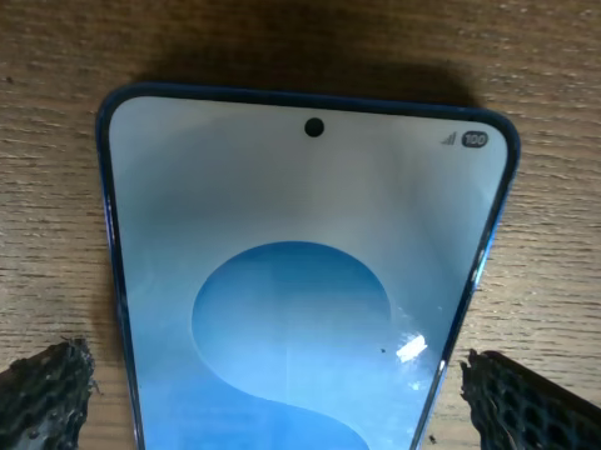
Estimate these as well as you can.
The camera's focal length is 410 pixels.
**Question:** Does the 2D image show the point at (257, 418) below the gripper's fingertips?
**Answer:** Yes.

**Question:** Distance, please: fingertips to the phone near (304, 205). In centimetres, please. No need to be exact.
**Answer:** Looks like 4 cm.

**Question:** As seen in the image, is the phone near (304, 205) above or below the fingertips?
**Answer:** In the image, the phone near (304, 205) is above the fingertips.

